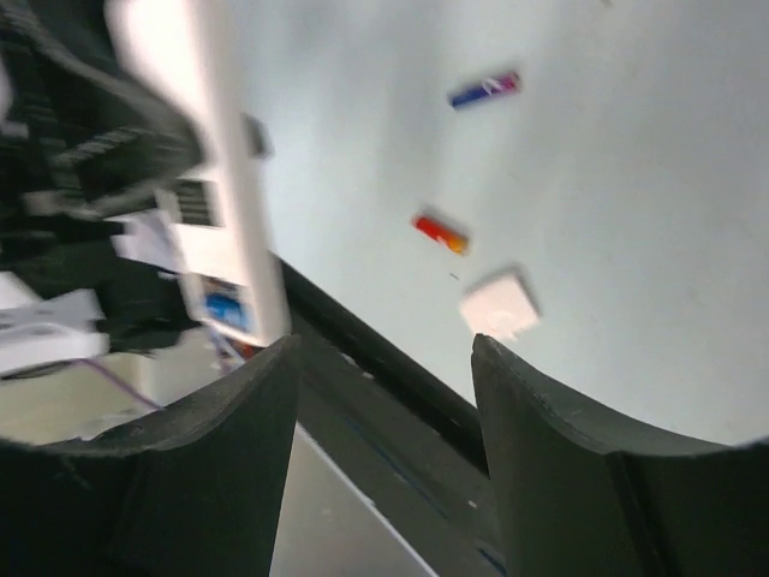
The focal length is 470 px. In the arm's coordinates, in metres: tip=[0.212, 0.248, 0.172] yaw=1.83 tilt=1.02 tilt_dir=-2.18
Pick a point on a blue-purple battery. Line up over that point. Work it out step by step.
Blue-purple battery: at (484, 90)
Spot straight below the gripper: (596, 285)
Error right in the picture ≈ -0.064 m
Error up in the picture ≈ 0.109 m
Picture right, in the arm's axes = (cos(yaw), sin(yaw)) = (cos(1.83), sin(1.83)) = (-0.256, 0.967)
Picture up, in the arm's axes = (-sin(yaw), cos(yaw)) = (-0.967, -0.256)
Move = error right × picture right + error up × picture up = -0.064 × (-0.256, 0.967) + 0.109 × (-0.967, -0.256) = (-0.089, -0.090) m
New position = tip + move = (0.212, 0.248) + (-0.089, -0.090) = (0.123, 0.158) m
Length of the move = √((-0.089)² + (-0.090)²) = 0.127 m
Lined up before moving (within 0.02 m)? 0.127 ≥ 0.02, so no
